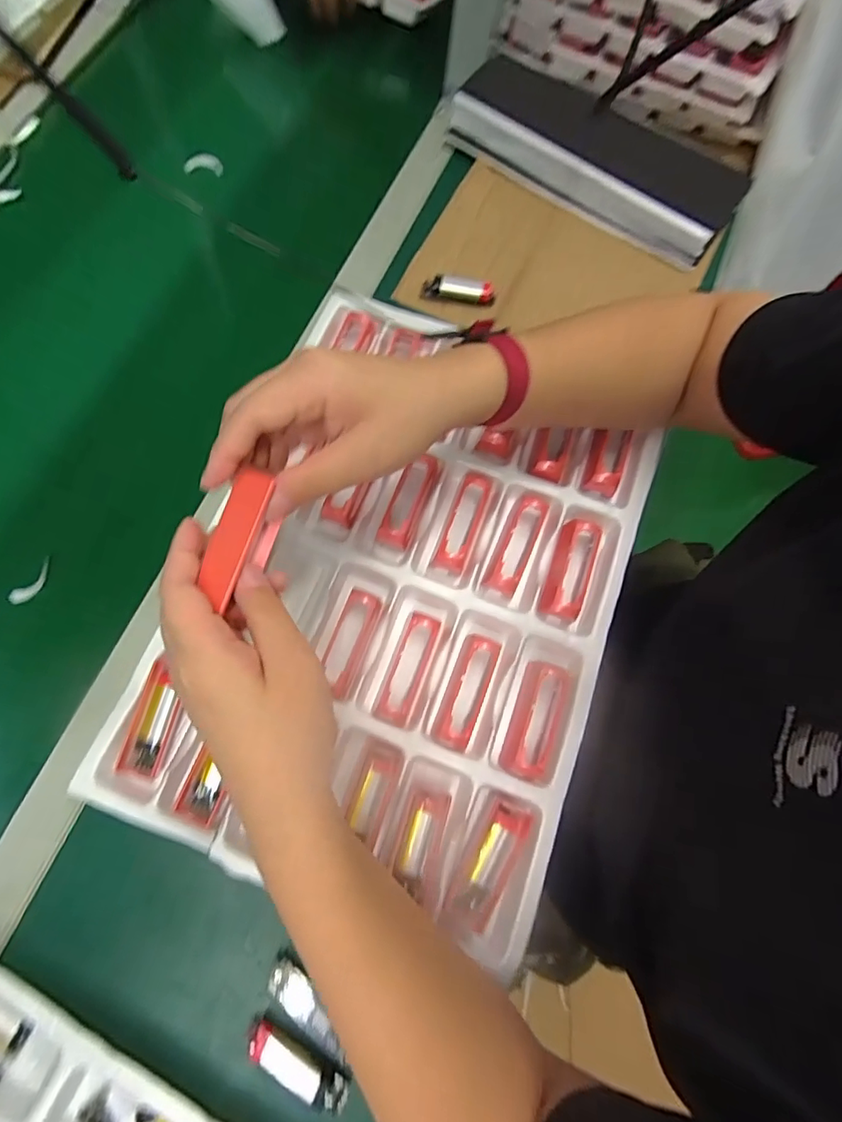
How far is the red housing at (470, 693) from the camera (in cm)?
37.0
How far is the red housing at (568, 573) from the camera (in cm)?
39.3
